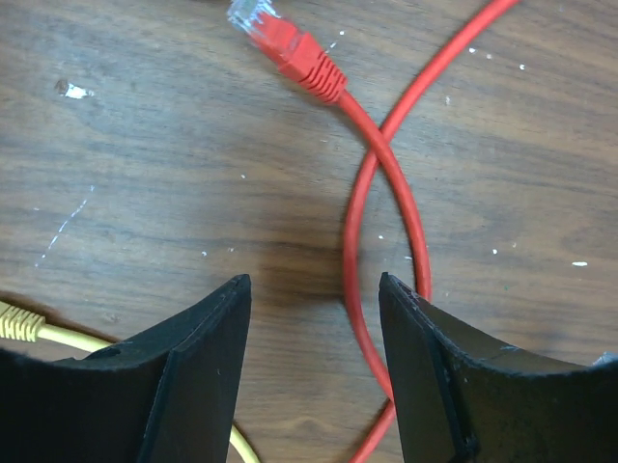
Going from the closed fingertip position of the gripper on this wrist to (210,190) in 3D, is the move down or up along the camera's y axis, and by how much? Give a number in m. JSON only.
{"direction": "up", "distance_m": 0.037}

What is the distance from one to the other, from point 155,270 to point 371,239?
0.311 ft

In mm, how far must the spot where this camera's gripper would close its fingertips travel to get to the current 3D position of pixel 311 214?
31

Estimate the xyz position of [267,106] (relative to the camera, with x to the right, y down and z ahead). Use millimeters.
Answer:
(-20, -53, 152)

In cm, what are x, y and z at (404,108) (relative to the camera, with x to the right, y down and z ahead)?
(3.5, -5.2, 15.3)

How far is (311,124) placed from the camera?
15.5 cm

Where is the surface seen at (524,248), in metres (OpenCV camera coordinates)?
(0.096, 0.005, 0.174)

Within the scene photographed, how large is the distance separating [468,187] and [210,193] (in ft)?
0.36

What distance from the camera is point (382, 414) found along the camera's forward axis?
7.46 inches

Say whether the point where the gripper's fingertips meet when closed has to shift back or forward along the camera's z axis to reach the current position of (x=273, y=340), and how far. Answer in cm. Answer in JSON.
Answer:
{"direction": "forward", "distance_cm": 2.7}

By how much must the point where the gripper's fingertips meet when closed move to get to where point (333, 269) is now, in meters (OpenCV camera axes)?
(0.009, -0.004, 0.021)

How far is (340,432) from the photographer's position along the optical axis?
19.1 cm

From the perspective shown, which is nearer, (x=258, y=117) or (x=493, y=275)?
(x=258, y=117)

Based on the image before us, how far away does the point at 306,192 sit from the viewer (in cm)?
16.1

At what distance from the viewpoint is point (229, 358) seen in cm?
11.4

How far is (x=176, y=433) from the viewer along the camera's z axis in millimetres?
73

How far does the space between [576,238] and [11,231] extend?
250 millimetres

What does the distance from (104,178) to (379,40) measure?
12.4 centimetres

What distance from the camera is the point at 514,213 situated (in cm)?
17.0

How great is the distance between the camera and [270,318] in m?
0.17

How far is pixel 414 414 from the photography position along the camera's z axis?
0.312ft

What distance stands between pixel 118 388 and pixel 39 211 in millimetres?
139

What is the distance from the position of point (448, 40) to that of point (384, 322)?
0.11 meters

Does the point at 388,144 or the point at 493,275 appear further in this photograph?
the point at 493,275

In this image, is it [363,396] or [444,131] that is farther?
[363,396]
